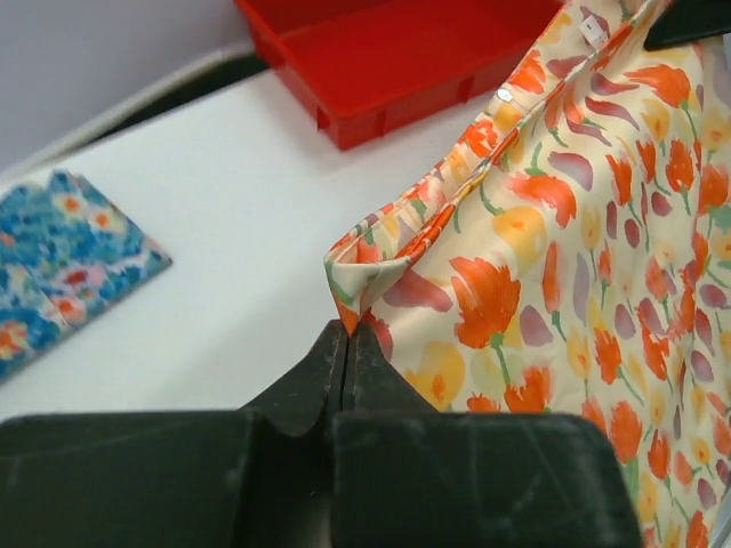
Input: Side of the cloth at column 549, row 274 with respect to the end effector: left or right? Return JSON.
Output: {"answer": "right"}
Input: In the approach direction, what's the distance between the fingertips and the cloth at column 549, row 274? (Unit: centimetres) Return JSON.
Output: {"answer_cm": 6.0}
